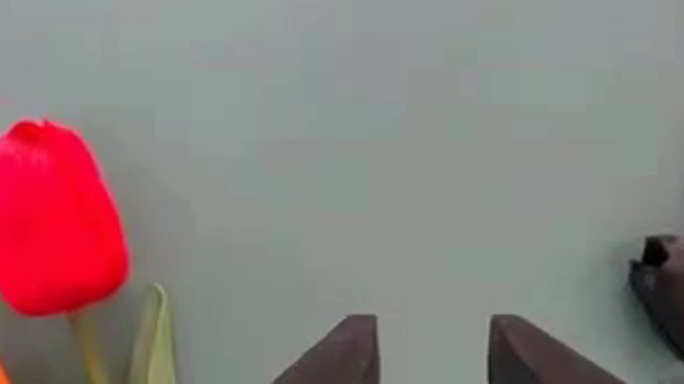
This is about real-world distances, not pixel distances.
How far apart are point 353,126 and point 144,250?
2.81 inches

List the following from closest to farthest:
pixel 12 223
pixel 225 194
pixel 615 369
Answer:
pixel 12 223 → pixel 225 194 → pixel 615 369

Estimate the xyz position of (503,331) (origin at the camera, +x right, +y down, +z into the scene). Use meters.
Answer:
(0.022, 0.019, 0.096)

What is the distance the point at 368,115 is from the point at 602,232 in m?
0.090

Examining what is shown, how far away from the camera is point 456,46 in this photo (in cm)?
23.8

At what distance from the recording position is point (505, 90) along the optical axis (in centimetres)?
24.0

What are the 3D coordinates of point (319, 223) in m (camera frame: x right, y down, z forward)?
(-0.006, 0.009, 0.216)

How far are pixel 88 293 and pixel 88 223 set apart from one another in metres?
0.016

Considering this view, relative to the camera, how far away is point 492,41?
24.2 centimetres

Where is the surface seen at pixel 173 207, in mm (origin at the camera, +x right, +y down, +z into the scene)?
(-47, 5, 205)

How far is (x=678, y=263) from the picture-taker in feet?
0.726

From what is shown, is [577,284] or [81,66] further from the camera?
[577,284]

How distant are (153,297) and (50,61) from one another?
7.0 cm

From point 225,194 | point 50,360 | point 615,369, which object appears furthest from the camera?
point 615,369

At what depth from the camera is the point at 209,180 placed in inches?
8.22

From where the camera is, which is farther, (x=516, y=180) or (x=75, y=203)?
(x=516, y=180)

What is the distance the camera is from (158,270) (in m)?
0.201

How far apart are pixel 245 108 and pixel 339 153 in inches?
1.21

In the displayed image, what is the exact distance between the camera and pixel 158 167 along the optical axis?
0.674 feet

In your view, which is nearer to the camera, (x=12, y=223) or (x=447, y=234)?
(x=12, y=223)

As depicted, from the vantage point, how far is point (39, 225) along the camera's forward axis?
166 mm

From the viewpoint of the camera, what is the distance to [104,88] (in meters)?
0.205

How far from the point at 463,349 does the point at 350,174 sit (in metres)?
0.064
